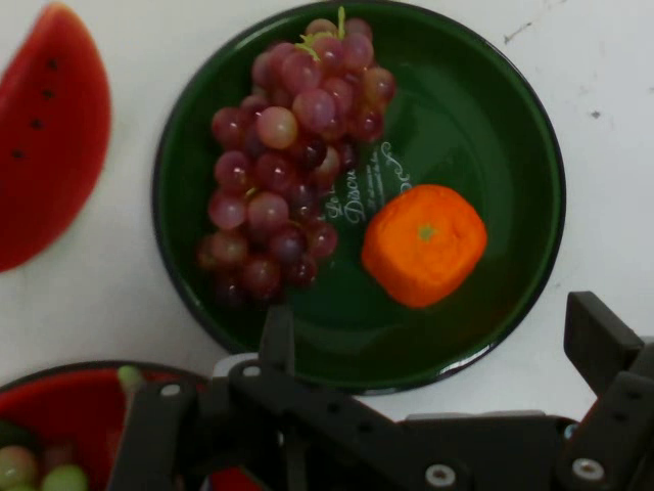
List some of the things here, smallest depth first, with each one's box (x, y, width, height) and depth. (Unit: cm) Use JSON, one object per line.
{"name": "red grape bunch", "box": [197, 7, 198, 300], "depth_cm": 30.0}
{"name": "red bowl", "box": [0, 361, 259, 130], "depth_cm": 31.3}
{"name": "red watermelon slice", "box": [0, 3, 110, 269], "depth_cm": 31.7}
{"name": "green plate", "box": [153, 1, 412, 391], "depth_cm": 37.0}

